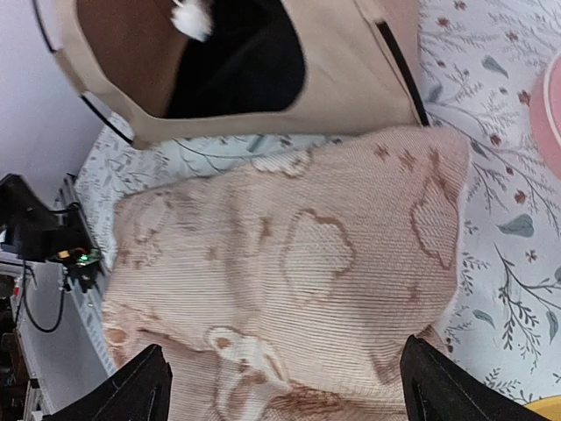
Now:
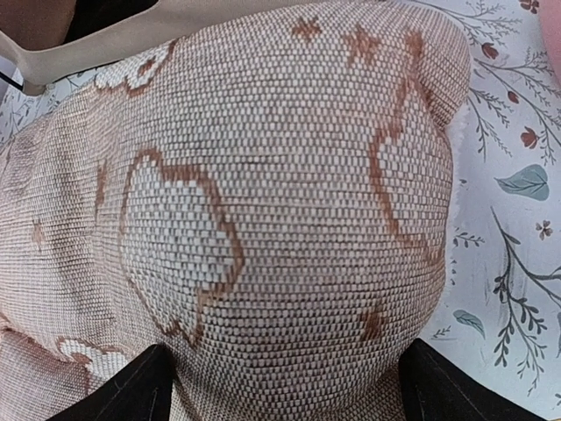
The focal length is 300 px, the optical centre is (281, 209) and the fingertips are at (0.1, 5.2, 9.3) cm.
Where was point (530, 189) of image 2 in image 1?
[521, 230]
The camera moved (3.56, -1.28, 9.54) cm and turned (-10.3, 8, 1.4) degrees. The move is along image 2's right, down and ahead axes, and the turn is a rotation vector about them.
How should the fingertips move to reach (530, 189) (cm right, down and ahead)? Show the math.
Same point in image 1: (521, 230)
Lens distortion: too large to triangulate
Depth by eye ≈ 11.9 cm
Right of the camera ≈ 13.0 cm
Down from the camera ≈ -1.0 cm
Offset = (right, down, depth) − fingertips = (13.0, -1.0, 11.9) − (0.1, 5.2, 9.3) = (12.9, -6.2, 2.6) cm
Between the fingers? no
